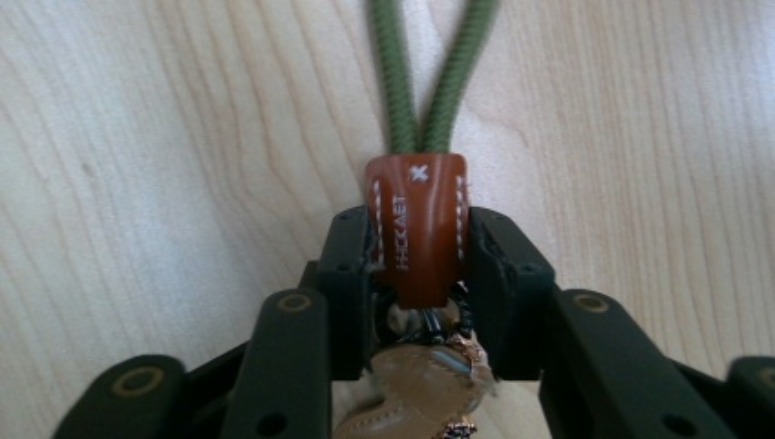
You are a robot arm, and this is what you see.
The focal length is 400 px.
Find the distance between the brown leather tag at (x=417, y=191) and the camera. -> 8cm
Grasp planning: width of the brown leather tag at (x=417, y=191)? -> 2cm
